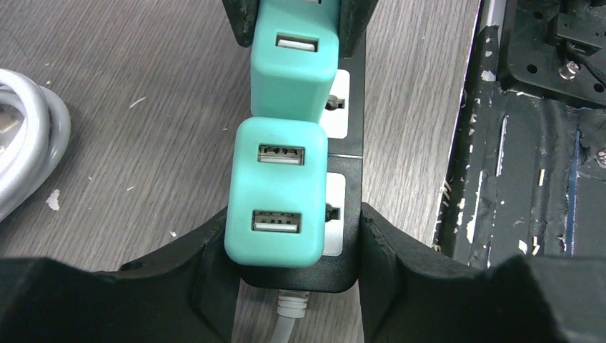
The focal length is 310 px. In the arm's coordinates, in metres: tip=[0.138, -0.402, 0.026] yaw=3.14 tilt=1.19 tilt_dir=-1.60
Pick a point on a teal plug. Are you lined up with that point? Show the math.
Teal plug: at (276, 206)
Spot straight below the gripper: (297, 210)
Gap right in the image: about -0.008 m
Gap up in the image: about -0.013 m
Image right, in the arm's axes = (cos(yaw), sin(yaw)) = (cos(3.14), sin(3.14)) = (-1.000, 0.002)
Image up, in the arm's axes = (-sin(yaw), cos(yaw)) = (-0.002, -1.000)
Move = gap right * image right + gap up * image up = -0.008 * (-1.000, 0.002) + (-0.013) * (-0.002, -1.000) = (0.008, 0.013) m
Goal = tip + move = (0.138, -0.402) + (0.008, 0.013) = (0.146, -0.389) m
Distance to move = sqrt(0.008^2 + 0.013^2) = 0.015 m
Lined up (within 0.02 m)? 0.015 < 0.02, so yes
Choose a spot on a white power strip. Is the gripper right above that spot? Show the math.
White power strip: at (335, 179)
Spot straight below the gripper: (297, 210)
Gap right in the image: about 0.015 m
Gap up in the image: about 0.008 m
Image right, in the arm's axes = (cos(yaw), sin(yaw)) = (cos(3.14), sin(3.14)) = (-1.000, 0.002)
Image up, in the arm's axes = (-sin(yaw), cos(yaw)) = (-0.002, -1.000)
Move = gap right * image right + gap up * image up = 0.015 * (-1.000, 0.002) + 0.008 * (-0.002, -1.000) = (-0.015, -0.008) m
Goal = tip + move = (0.138, -0.402) + (-0.015, -0.008) = (0.123, -0.410) m
Distance to move = sqrt((-0.015)^2 + (-0.008)^2) = 0.017 m
Lined up (within 0.02 m)? 0.017 < 0.02, so yes
